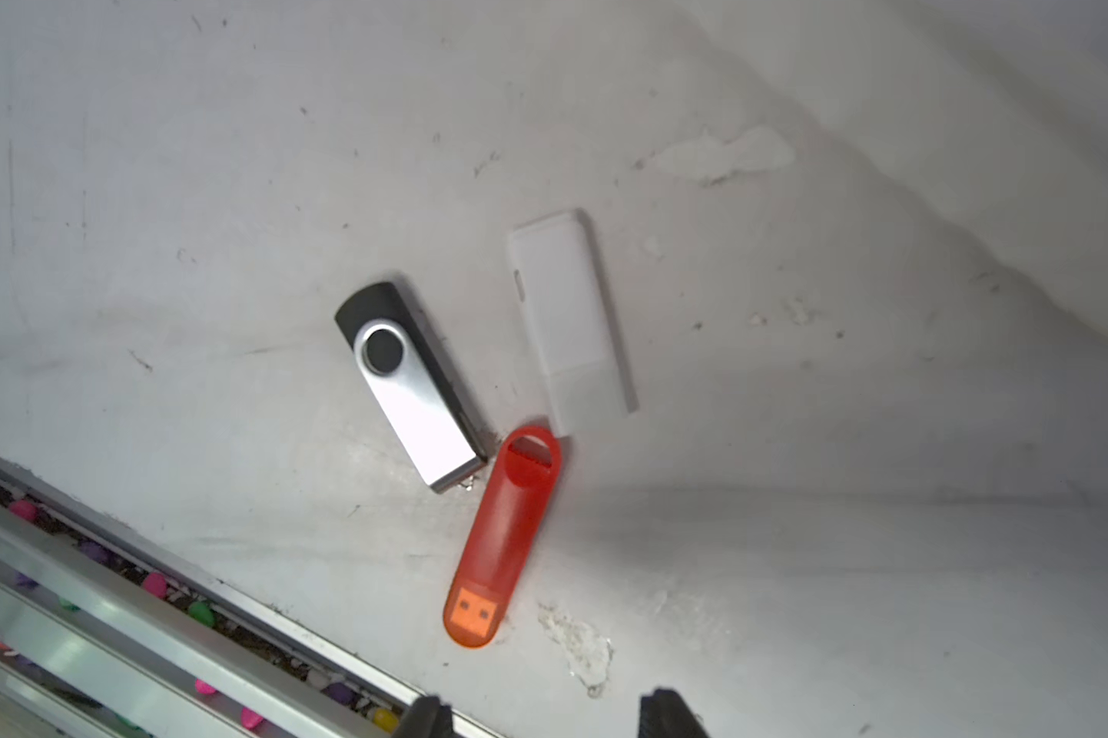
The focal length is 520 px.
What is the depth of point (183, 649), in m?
0.18
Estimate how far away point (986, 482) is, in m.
0.13
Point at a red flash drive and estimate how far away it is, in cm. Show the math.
Location: (502, 535)
Endpoints: (460, 644), (544, 424)
Span in the image = sqrt((544 - 460)**2 + (644 - 424)**2) = 235 px
Actual span ~ 6.4 cm
Depth = focal length * actual span / span in the image = 520 * 6.4 / 235 = 14.2 cm
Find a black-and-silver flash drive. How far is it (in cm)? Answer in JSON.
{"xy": [410, 384], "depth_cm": 13.8}
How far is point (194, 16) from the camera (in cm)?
14.2
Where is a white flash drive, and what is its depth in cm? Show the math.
Location: (572, 319)
Endpoints: (527, 334), (613, 311)
Span in the image = sqrt((613 - 527)**2 + (334 - 311)**2) = 89 px
Actual span ~ 2.3 cm
Depth = focal length * actual span / span in the image = 520 * 2.3 / 89 = 13.4 cm
